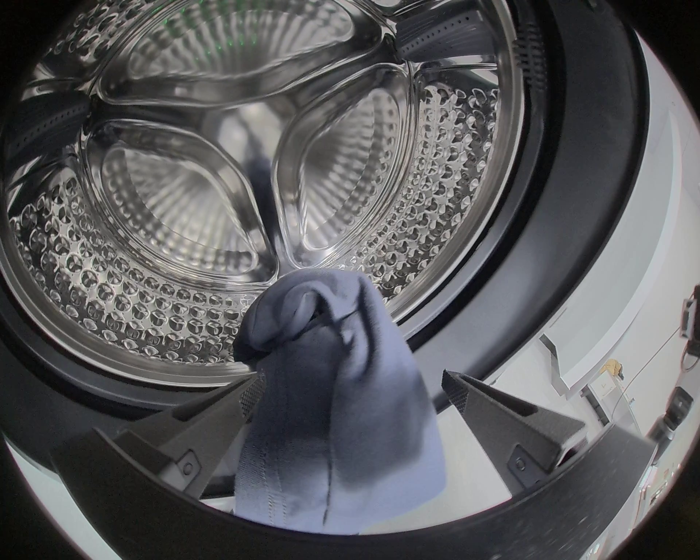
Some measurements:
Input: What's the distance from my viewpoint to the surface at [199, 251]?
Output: 243 millimeters
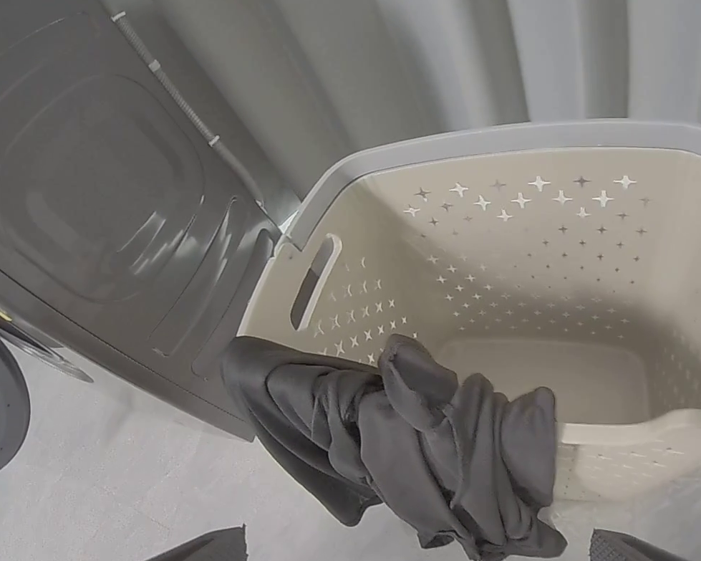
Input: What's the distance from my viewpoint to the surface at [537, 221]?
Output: 355 millimeters
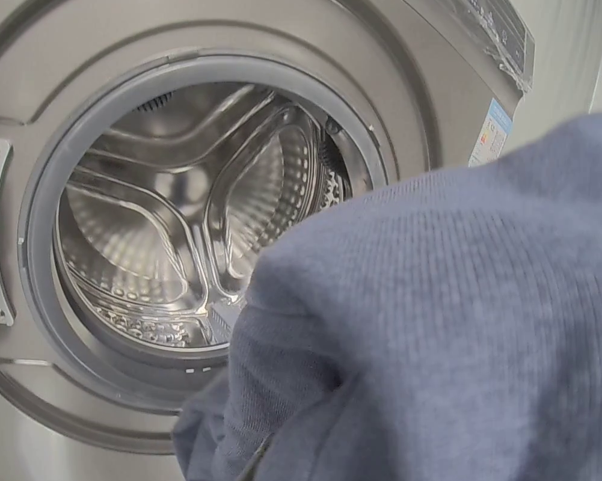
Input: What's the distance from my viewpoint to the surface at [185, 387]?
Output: 284 millimeters
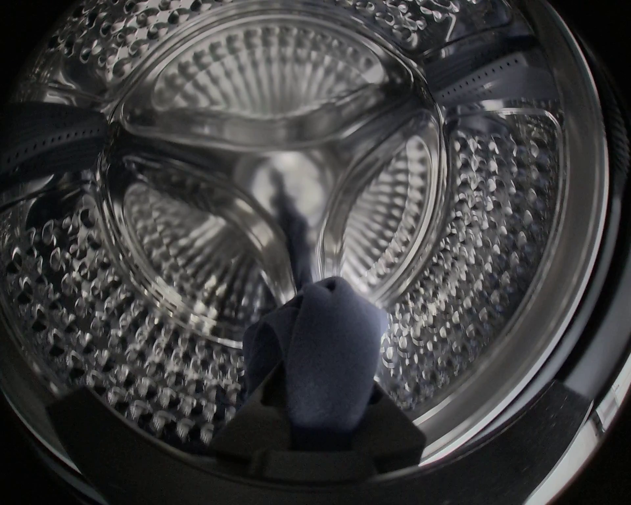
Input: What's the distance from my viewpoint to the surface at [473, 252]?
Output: 196 millimeters
